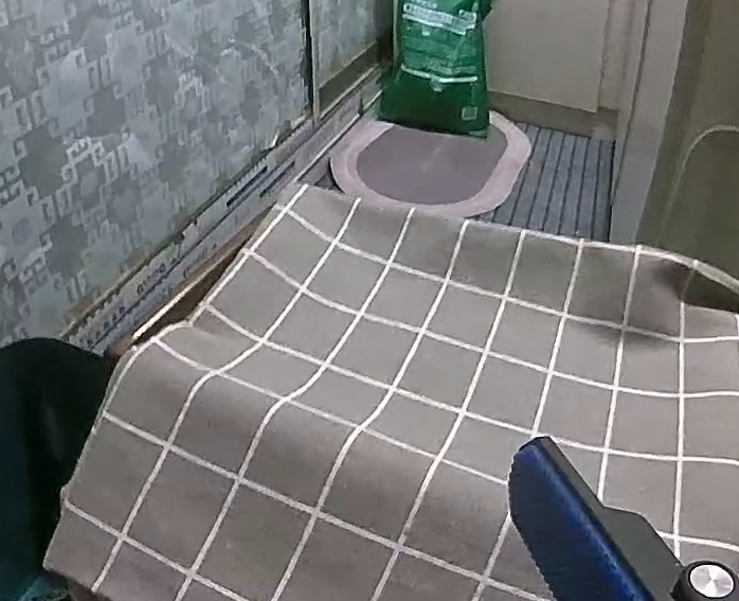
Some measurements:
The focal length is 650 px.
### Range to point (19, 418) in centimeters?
It's about 53.7 centimeters away.

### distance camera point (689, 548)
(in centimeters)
Estimated at 20.4 centimeters.

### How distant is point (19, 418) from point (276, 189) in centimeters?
About 70.3 centimeters, straight-line.

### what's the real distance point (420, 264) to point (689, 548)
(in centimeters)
Roughly 20.1 centimeters.

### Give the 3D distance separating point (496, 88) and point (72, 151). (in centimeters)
I get 114.6 centimeters.

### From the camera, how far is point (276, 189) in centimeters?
114.6 centimeters, roughly.

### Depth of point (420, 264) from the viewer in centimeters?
I'd estimate 34.7 centimeters.

